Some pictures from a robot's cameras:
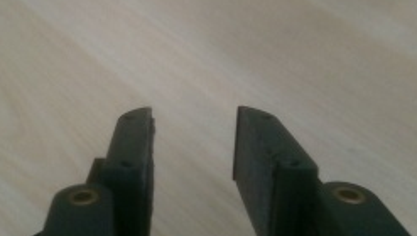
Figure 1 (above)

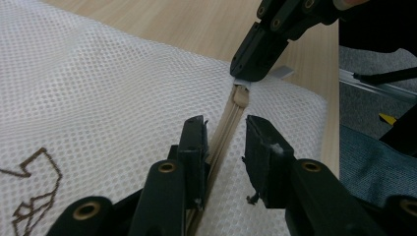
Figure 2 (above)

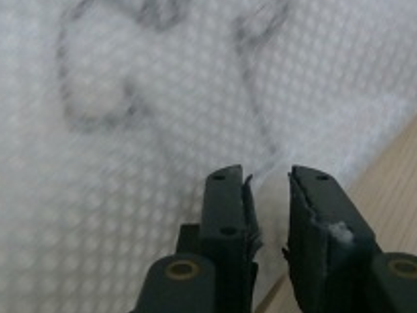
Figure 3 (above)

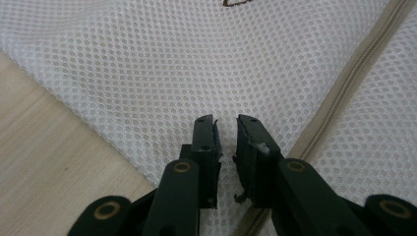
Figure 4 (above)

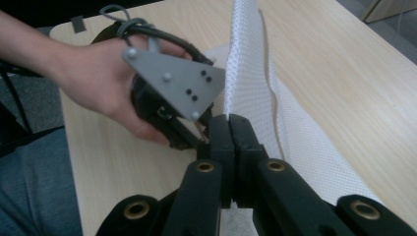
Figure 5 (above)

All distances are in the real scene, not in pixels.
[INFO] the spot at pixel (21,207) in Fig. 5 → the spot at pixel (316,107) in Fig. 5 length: 460 millimetres
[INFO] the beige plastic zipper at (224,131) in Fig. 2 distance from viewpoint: 151 millimetres
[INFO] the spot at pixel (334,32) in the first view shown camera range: 161 millimetres
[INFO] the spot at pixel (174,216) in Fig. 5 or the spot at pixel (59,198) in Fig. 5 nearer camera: the spot at pixel (174,216) in Fig. 5
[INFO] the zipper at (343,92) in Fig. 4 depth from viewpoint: 128 millimetres
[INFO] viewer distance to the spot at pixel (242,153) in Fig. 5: 78 millimetres
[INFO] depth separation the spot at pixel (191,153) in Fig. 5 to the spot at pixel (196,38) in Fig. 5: 107 millimetres
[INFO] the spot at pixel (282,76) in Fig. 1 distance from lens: 154 millimetres
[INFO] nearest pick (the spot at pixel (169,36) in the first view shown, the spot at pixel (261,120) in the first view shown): the spot at pixel (261,120) in the first view shown
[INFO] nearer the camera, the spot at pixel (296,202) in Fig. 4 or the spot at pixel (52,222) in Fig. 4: the spot at pixel (296,202) in Fig. 4
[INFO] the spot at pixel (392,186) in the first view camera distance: 144 millimetres
